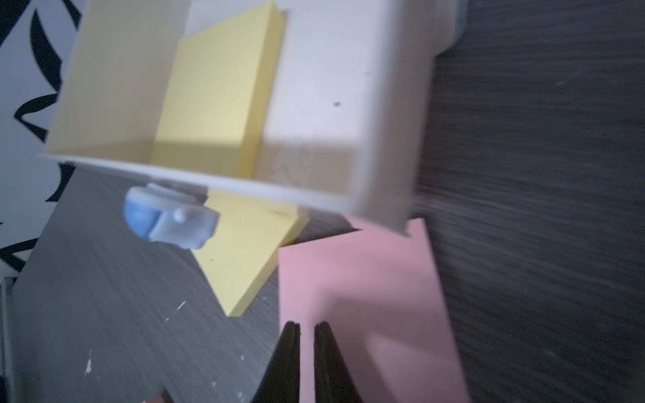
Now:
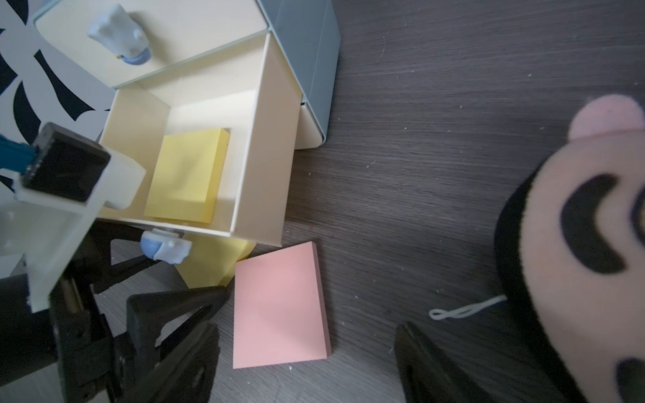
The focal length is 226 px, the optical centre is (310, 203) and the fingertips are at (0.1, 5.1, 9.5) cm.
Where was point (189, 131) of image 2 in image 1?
[218, 22]
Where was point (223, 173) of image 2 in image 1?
[276, 93]
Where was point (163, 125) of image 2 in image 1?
[181, 31]
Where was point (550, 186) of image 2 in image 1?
out of view
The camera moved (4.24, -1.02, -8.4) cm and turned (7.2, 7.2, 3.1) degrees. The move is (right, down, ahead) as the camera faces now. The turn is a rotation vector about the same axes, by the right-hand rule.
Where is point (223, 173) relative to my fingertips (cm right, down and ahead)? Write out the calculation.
Match in image 1: (276, 93)
Lens distortion: small
Corrected for the turn = (276, 93) rotated by (-7.2, -7.2, -3.1) degrees = (244, 126)
Shift in y = 126 - 173 = -47 px
Pixels from centre = 126 - 203 = -77 px
Depth = (focal length * move down - pixels from centre * move ahead) / shift = (226 * (-1.02) - (-77) * (-8.4)) / (-47) = (-230.52 - 646.8) / (-47) = -877.32 / (-47) = 18.7 cm
Right of the camera: about -7.2 cm
Down from the camera: about -2.3 cm
From the fingertips = (right, down, depth) - fingertips = (-7.2, -2.3, 18.7) - (0.1, 5.1, 9.5) = (-7.3, -7.4, 9.2) cm
Between the fingers? no
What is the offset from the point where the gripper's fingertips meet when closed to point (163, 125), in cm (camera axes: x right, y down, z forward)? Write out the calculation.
Match in image 1: (181, 31)
Lens distortion: small
Corrected for the turn = (181, 31) rotated by (-7.2, -7.2, -3.1) degrees = (145, 68)
Shift in y = 68 - 125 = -57 px
Pixels from centre = 68 - 203 = -135 px
Depth = (focal length * move down - pixels from centre * move ahead) / shift = (226 * (-1.02) - (-135) * (-8.4)) / (-57) = (-230.52 - 1134) / (-57) = -1364.52 / (-57) = 23.9 cm
Right of the camera: about -15.5 cm
Down from the camera: about -7.7 cm
From the fingertips = (right, down, depth) - fingertips = (-15.5, -7.7, 23.9) - (0.1, 5.1, 9.5) = (-15.6, -12.8, 14.4) cm
Between the fingers? no
